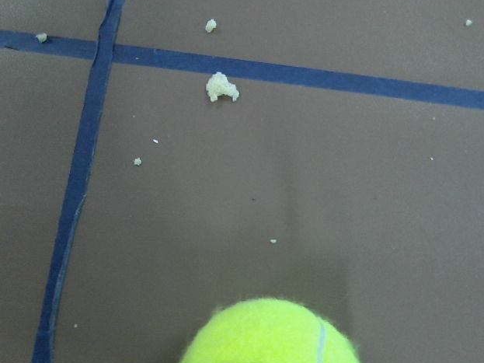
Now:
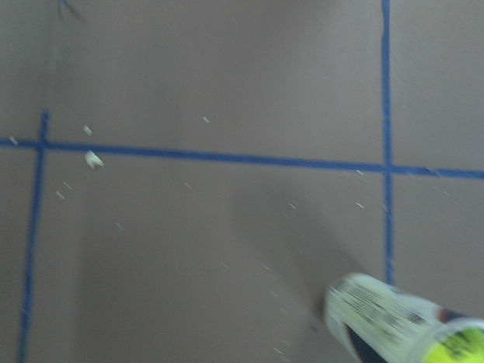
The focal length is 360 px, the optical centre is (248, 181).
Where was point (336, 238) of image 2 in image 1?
out of view
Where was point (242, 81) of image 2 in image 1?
out of view
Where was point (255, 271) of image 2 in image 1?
out of view
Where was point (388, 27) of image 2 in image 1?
out of view
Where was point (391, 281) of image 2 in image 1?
out of view
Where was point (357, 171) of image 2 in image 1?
out of view
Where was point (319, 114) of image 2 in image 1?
out of view
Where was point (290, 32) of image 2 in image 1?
out of view
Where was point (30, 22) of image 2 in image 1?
out of view
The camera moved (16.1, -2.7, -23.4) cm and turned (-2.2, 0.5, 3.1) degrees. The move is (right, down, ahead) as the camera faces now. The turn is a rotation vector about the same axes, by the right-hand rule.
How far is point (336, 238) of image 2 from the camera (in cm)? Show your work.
In image 1: out of view, so can't triangulate
Depth by eye ~ 41.3 cm
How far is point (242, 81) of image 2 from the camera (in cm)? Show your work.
In image 1: out of view, so can't triangulate
Depth by eye ~ 43.0 cm
